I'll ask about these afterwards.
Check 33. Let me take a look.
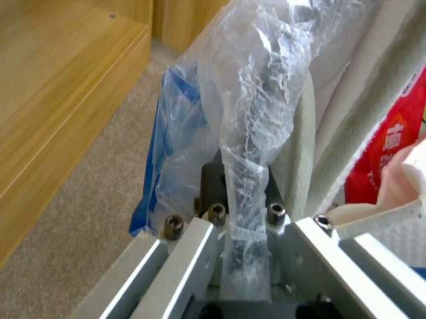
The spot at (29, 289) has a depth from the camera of 308 mm.
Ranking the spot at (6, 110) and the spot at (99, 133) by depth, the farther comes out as the spot at (99, 133).
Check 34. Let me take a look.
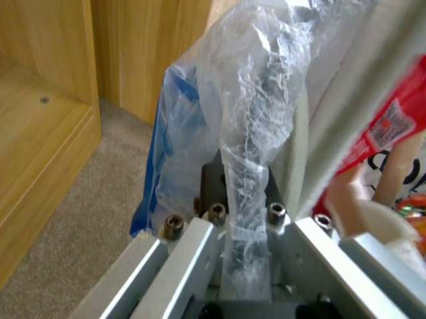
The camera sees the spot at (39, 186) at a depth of 332 mm.
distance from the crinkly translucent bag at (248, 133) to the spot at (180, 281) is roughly 63 mm
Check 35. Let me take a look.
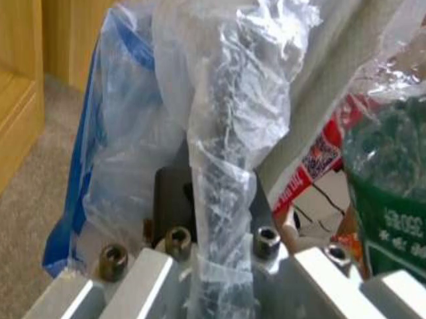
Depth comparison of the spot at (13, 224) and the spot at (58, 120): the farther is the spot at (58, 120).
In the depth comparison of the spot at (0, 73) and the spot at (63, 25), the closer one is the spot at (0, 73).
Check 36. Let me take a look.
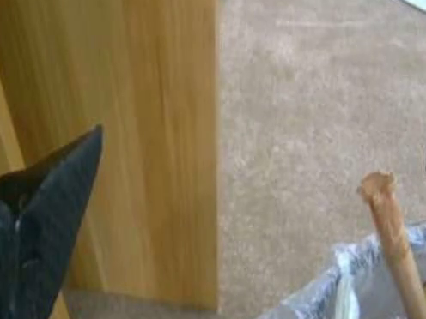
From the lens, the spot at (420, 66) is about 1006 mm away.
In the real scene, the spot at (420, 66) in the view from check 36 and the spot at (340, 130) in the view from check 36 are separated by 310 mm, point to point.
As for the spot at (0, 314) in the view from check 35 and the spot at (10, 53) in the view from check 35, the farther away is the spot at (10, 53) in the view from check 35.
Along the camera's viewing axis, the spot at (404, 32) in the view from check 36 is 1110 mm out.
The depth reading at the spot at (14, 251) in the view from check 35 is 397 mm.
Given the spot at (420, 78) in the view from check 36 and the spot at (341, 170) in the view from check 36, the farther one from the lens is the spot at (420, 78) in the view from check 36.
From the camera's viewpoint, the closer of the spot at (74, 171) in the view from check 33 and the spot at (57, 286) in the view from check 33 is the spot at (57, 286) in the view from check 33.
